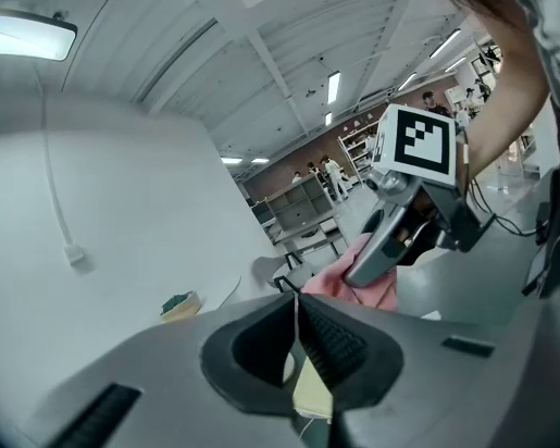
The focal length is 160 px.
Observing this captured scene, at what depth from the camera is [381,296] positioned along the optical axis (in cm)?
16.3

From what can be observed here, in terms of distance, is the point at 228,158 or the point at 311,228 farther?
the point at 228,158

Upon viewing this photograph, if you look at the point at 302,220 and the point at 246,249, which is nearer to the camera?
the point at 246,249

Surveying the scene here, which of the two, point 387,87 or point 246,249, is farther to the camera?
point 387,87

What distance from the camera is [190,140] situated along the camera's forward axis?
1.791 metres

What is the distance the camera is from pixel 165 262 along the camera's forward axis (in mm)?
1044

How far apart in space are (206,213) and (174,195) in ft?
1.188

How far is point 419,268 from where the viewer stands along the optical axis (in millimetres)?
1048

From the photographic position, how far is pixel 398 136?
0.353 ft

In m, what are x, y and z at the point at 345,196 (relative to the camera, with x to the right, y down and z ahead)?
(2.073, -0.872, 4.907)

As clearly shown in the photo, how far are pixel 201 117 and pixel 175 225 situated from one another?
1.916m

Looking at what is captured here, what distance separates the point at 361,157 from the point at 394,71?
263.6cm

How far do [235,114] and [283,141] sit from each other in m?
2.178

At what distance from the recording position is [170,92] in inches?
46.29

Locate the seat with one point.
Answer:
(314, 396)

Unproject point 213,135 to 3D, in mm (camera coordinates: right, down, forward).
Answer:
(-1285, -1659, 2760)

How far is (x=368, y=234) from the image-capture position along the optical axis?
18.0 centimetres

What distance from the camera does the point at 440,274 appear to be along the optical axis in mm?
855
